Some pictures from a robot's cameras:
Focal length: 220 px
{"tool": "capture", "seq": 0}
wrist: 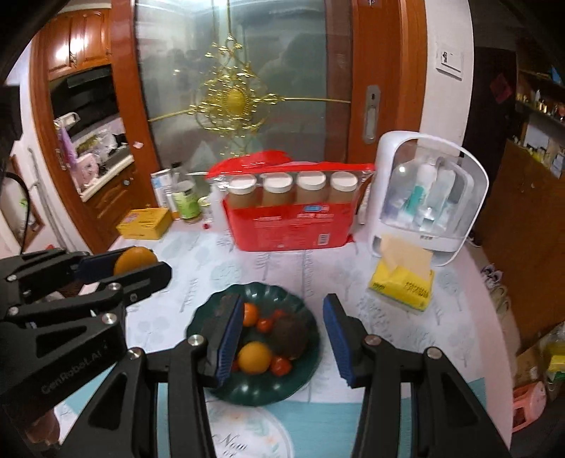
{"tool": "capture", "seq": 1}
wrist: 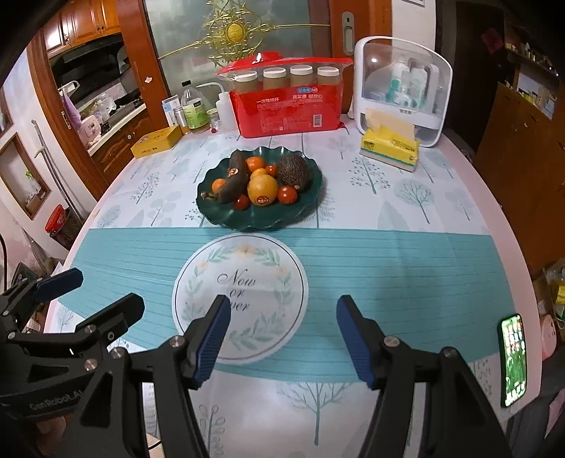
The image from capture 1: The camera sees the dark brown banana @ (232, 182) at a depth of 34.7 cm.
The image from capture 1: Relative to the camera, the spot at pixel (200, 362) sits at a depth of 7.1 cm.
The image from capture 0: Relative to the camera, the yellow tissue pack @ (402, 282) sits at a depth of 36.9 cm.
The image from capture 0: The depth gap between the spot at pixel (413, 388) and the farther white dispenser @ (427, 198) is 35.6 cm.
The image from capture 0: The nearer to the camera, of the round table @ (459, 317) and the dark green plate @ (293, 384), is the dark green plate.
